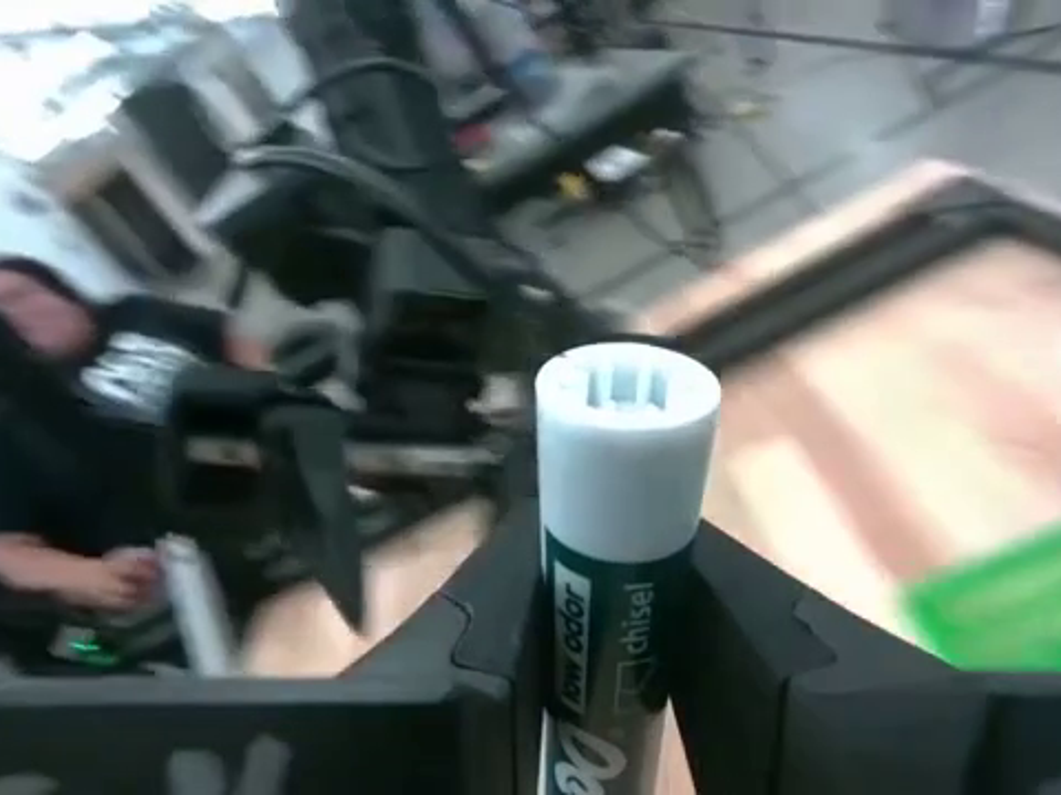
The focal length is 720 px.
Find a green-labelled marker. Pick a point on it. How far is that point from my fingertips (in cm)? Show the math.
Where the fingertips would meet: pixel (597, 524), depth ≈ 10.9 cm
Green-labelled marker: pixel (620, 579), depth ≈ 7.6 cm
Forward = object depth − fingertip depth = 7.6 − 10.9 = -3.3 cm
Right of the fingertips ≈ -0.1 cm
Down from the fingertips ≈ 0.0 cm
Total distance = √(forward² + right² + down²) = √((-3.3)² + (-0.1)² + 0.0²) = 3.3 cm
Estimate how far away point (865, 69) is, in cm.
320.5
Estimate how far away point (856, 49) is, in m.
3.388
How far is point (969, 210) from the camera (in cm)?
57.0
